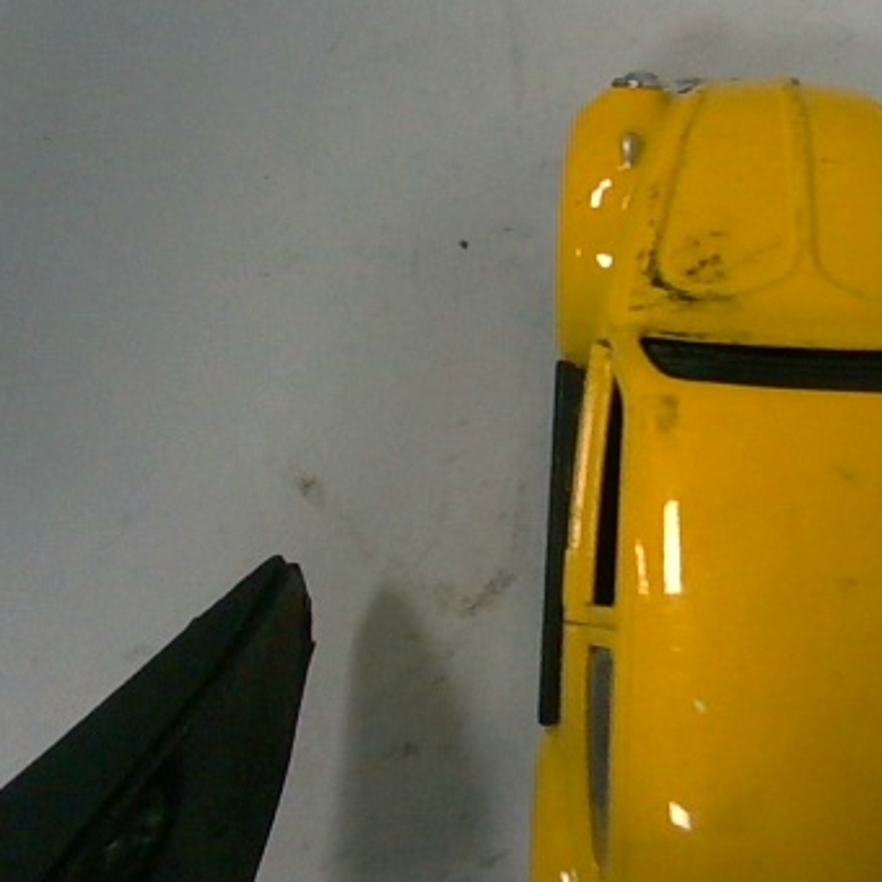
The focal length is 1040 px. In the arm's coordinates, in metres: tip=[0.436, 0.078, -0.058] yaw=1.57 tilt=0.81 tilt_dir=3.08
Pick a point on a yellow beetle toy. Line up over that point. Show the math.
Yellow beetle toy: pixel (808, 530)
Going straight down, the gripper lands at: (678, 565)
Error right in the picture ≈ 0.008 m
Error up in the picture ≈ 0.001 m
Picture right, in the arm's axes = (cos(yaw), sin(yaw)) = (cos(1.57), sin(1.57)) = (0.001, 1.000)
Picture up, in the arm's axes = (-sin(yaw), cos(yaw)) = (-1.000, 0.001)
Move = error right × picture right + error up × picture up = 0.008 × (0.001, 1.000) + 0.001 × (-1.000, 0.001) = (-0.001, 0.008) m
Target = tip + move = (0.436, 0.078) + (-0.001, 0.008) = (0.435, 0.086) m
Length of the move = √((-0.001)² + 0.008²) = 0.008 m
Lined up to begin with (within 0.02 m)? 0.008 < 0.02, so yes
